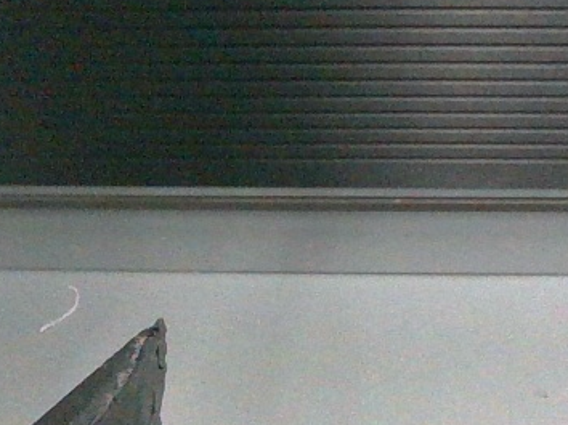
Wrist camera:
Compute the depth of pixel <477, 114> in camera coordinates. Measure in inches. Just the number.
31.7

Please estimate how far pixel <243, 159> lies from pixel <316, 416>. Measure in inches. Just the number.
13.8

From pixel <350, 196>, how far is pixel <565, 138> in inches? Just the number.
11.9

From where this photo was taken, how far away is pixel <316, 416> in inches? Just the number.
31.2

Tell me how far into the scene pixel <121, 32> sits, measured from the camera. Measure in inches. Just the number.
32.3

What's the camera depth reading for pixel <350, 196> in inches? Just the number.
35.7

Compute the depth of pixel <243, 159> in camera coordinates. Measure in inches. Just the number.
35.1

